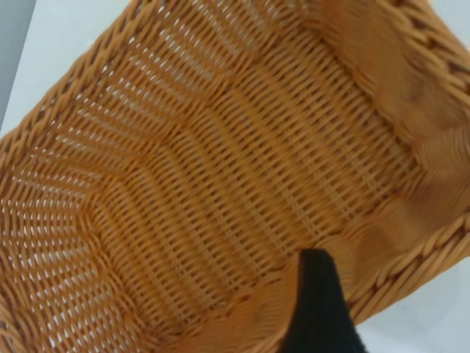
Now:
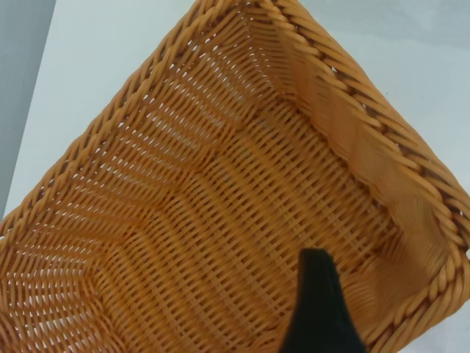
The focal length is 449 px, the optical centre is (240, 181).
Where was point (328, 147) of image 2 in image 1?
[352, 80]
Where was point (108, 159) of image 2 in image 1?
[115, 80]
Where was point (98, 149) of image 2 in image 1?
[105, 68]
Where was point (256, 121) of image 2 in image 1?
[275, 51]
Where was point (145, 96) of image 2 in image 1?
[160, 9]
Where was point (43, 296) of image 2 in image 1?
[38, 227]
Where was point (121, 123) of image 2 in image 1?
[132, 39]
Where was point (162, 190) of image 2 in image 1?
[169, 122]
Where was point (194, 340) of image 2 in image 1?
[196, 279]
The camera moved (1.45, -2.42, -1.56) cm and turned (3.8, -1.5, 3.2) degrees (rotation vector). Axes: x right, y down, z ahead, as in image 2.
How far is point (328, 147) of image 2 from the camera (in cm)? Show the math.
Same point in image 1: (352, 80)
Lens distortion: small
With the camera's turn undone = (352, 80) rotated by (-3.8, 1.5, -3.2) degrees = (358, 104)
Disparity in y = 104 − 147 = -43 px
Pixels from centre = 104 − 181 = -77 px
Depth = (focal length × move down − pixels from centre × move ahead) ÷ disparity = (449 × (-2.42) − (-77) × (-1.56)) ÷ (-43) = (-1086.58 − 120.12) ÷ (-43) = -1206.7 ÷ (-43) = 28.1 cm
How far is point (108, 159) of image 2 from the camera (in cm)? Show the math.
Same point in image 1: (115, 80)
Lens distortion: small
With the camera's turn undone = (115, 80) rotated by (-3.8, 1.5, -3.2) degrees = (124, 118)
Disparity in y = 118 − 159 = -41 px
Pixels from centre = 118 − 181 = -63 px
Depth = (focal length × move down − pixels from centre × move ahead) ÷ disparity = (449 × (-2.42) − (-63) × (-1.56)) ÷ (-41) = (-1086.58 − 98.28) ÷ (-41) = -1184.86 ÷ (-41) = 28.9 cm
